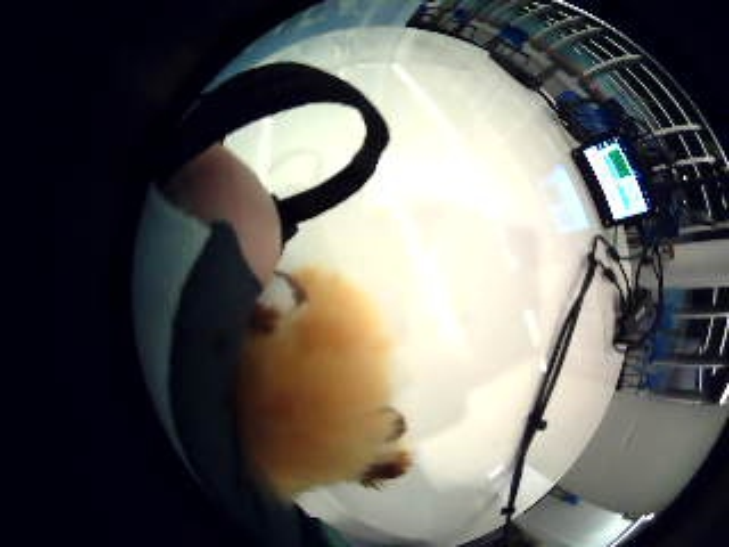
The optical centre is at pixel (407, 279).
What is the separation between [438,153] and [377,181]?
0.129 feet

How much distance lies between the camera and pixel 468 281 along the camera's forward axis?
74mm

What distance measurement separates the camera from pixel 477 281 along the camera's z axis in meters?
0.075

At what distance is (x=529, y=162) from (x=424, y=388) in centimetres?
15.0

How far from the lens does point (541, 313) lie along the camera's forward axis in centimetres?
7.4

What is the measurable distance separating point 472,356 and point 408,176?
3.63 inches

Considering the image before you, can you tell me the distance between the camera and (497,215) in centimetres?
7.9

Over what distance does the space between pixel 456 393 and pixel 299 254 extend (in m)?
0.098

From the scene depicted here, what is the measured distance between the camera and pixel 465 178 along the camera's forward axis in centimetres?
8.1

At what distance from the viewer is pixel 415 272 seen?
0.074 m

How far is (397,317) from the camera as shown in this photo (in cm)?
7.1

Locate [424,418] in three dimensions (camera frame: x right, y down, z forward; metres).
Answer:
(0.008, 0.065, 0.066)

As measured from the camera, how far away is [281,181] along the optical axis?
75mm

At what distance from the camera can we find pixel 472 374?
70mm

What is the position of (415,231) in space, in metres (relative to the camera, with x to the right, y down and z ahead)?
(0.004, -0.022, 0.076)

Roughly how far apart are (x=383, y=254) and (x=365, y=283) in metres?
0.015

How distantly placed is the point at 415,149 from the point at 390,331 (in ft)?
0.318

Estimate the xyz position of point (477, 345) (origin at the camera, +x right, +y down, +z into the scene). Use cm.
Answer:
(3.1, 3.0, 7.1)
